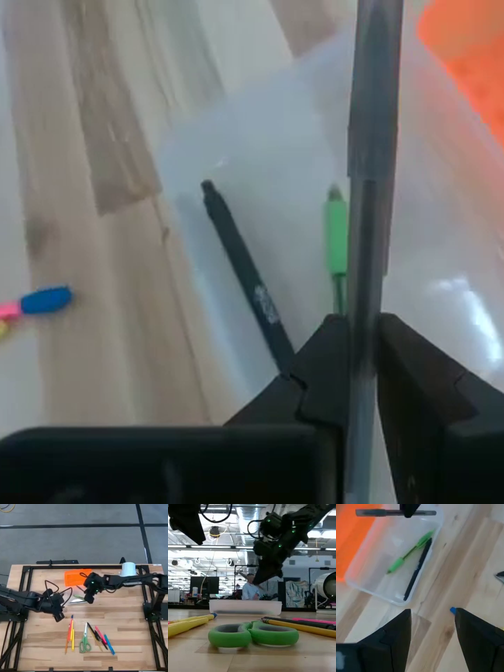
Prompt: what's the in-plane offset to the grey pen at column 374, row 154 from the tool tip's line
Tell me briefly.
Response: 0.002 meters right and 0.042 meters up.

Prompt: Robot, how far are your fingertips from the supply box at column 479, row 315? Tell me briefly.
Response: Approximately 0.105 meters.

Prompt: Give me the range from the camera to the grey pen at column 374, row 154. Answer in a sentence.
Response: I'd say 0.095 meters.

